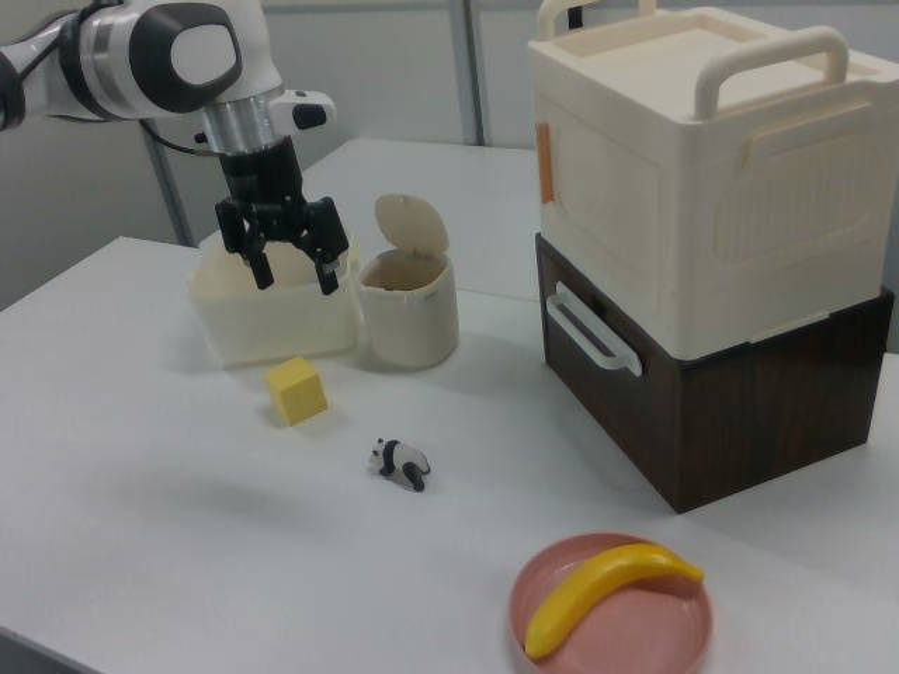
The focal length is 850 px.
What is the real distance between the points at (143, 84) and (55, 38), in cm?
10.9
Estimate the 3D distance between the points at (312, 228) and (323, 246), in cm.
3.9
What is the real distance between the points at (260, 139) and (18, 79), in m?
0.21
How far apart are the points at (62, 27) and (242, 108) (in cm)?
16.3
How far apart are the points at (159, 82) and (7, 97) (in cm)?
12.8
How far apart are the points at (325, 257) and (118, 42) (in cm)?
28.2
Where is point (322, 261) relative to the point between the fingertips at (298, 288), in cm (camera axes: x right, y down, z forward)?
3.4, -2.4, -5.6
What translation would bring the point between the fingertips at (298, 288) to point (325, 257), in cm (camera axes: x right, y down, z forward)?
3.7, -2.9, -5.4
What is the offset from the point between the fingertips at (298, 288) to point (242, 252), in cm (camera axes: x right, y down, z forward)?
-6.0, -4.0, -0.5
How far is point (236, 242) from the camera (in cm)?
93.3
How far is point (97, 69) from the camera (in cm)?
71.4
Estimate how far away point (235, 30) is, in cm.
76.8
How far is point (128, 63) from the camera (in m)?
0.69
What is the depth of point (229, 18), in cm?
76.1
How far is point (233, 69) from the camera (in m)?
0.76
